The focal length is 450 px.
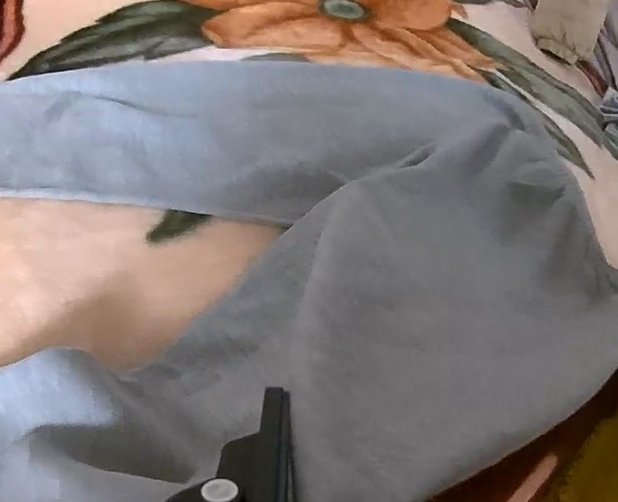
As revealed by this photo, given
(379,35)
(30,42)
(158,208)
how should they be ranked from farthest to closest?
(379,35)
(30,42)
(158,208)

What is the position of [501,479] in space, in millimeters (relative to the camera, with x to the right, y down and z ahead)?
(128, 146, 247)

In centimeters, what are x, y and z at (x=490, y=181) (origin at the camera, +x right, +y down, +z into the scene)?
(14.4, -5.6, 33.4)

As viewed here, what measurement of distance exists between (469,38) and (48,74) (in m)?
0.602

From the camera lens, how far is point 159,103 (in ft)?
1.055

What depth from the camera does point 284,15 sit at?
0.526 metres

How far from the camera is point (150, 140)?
29.1 centimetres

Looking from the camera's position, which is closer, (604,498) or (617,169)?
(604,498)

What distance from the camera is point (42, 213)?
0.238 metres

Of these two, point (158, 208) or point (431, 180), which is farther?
point (431, 180)

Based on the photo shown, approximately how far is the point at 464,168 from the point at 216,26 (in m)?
0.329

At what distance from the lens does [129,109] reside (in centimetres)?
31.0

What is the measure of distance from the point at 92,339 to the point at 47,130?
174 mm

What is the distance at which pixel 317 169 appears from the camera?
0.990ft

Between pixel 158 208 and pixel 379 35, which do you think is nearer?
pixel 158 208

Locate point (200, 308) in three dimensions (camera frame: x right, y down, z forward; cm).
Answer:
(-5.7, 3.0, 23.1)

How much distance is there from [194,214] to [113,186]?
2.20 inches

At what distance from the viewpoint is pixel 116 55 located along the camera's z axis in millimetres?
376

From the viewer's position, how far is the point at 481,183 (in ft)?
1.075

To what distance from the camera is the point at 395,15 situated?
60.7cm

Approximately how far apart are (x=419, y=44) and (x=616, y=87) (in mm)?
479

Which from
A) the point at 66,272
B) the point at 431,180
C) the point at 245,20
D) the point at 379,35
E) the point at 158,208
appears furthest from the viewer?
the point at 379,35

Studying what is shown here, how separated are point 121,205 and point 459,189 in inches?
9.03
